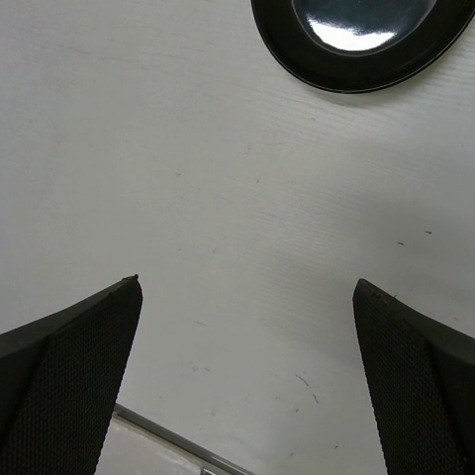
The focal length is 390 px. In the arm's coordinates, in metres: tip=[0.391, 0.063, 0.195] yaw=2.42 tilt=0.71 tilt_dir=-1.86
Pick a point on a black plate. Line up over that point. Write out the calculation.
Black plate: pixel (366, 34)
Going straight down, the gripper lands at: (332, 210)
Gap right in the picture ≈ 0.020 m
Gap up in the picture ≈ 0.124 m
Picture right, in the arm's axes = (cos(yaw), sin(yaw)) = (cos(2.42), sin(2.42)) = (-0.751, 0.661)
Picture up, in the arm's axes = (-sin(yaw), cos(yaw)) = (-0.661, -0.751)
Move = gap right × picture right + gap up × picture up = 0.020 × (-0.751, 0.661) + 0.124 × (-0.661, -0.751) = (-0.097, -0.080) m
Goal = tip + move = (0.391, 0.063) + (-0.097, -0.080) = (0.294, -0.017) m
Distance to move = √((-0.097)² + (-0.080)²) = 0.126 m
Already lined up (within 0.02 m)? 0.126 ≥ 0.02, so no
